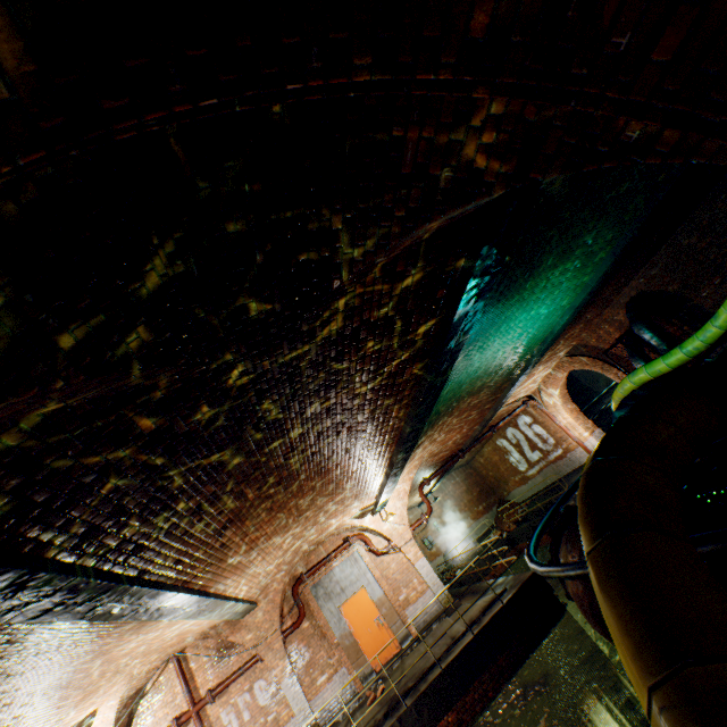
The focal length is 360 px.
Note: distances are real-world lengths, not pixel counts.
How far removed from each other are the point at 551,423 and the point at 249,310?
17961 millimetres

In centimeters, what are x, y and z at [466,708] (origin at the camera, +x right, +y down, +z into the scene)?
(265, 888, 936)

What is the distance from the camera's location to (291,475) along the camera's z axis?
6.20 meters

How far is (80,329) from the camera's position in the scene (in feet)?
6.47

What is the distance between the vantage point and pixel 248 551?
7410 millimetres

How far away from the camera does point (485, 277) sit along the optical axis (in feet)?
13.3

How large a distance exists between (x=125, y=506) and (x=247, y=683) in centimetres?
1136

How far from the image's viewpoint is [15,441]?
7.24 ft

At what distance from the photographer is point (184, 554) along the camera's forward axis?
509 centimetres

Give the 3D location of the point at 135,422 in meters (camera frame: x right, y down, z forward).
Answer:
(-1.80, 0.46, 2.88)

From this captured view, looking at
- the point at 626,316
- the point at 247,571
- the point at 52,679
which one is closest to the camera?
the point at 52,679

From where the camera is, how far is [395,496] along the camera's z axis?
526 inches

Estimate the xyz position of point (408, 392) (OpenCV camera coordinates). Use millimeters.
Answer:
(725, 468, 5875)

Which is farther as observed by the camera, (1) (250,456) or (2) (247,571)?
(2) (247,571)

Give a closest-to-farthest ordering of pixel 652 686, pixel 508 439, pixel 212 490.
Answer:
pixel 652 686
pixel 212 490
pixel 508 439

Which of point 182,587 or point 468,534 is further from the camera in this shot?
point 468,534

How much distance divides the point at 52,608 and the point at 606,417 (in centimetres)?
2020

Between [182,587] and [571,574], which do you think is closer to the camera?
[571,574]

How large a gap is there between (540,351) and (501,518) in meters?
17.2

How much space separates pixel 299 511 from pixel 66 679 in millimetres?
4883

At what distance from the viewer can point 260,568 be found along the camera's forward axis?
916 cm

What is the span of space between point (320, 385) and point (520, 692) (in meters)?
10.9

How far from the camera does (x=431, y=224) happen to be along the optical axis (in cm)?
282
